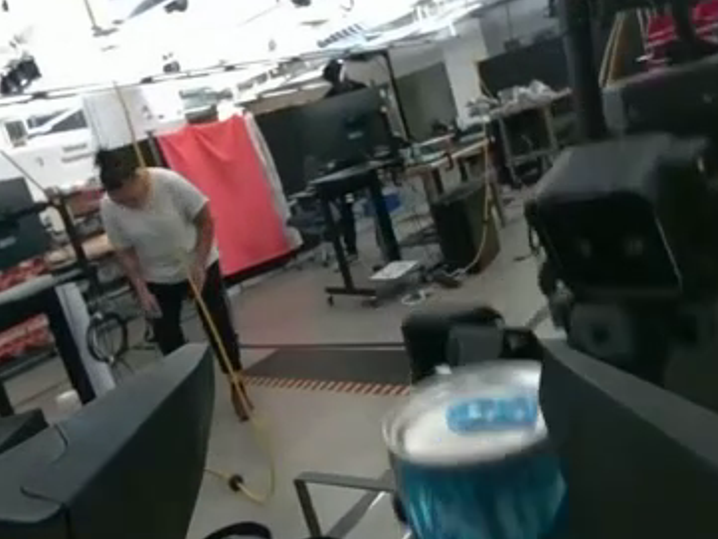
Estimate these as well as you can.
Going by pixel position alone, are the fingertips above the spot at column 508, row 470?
yes
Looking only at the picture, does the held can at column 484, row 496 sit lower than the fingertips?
yes
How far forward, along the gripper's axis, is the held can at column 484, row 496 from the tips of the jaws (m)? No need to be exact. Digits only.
0.03
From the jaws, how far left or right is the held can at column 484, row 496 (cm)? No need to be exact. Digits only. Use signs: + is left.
-3
